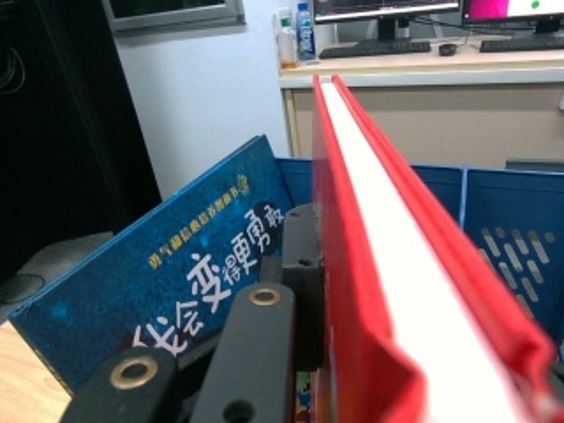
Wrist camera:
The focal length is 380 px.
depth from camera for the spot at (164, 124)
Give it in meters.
1.743 meters

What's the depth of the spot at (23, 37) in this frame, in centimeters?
136.6 centimeters

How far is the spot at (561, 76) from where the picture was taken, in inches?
42.8 inches

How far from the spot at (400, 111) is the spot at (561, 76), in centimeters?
48.2 centimeters

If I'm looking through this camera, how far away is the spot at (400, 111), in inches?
52.6 inches

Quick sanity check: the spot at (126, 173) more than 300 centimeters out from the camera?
nope

